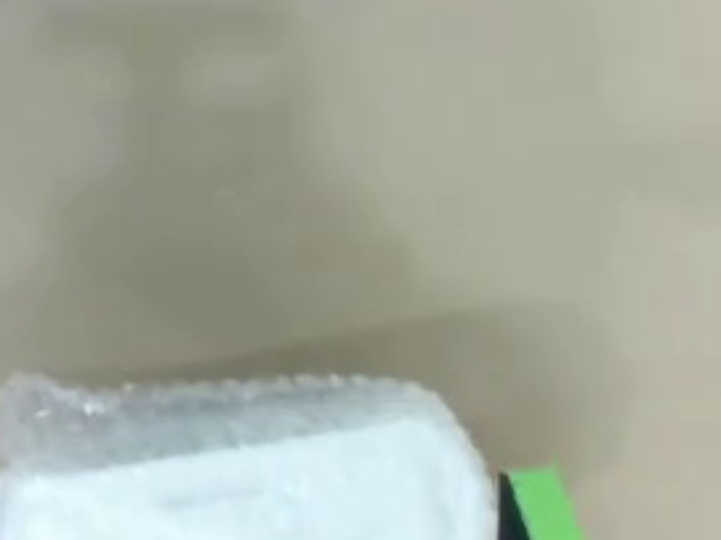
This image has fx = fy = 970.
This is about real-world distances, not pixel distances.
- line length the point at [113, 283] to the point at [437, 94]: 13.2 centimeters
- distance the point at [544, 43] to the point at [309, 230]: 10.6 centimeters
- the point at [62, 59] depth from viewpoint: 31.9 centimeters
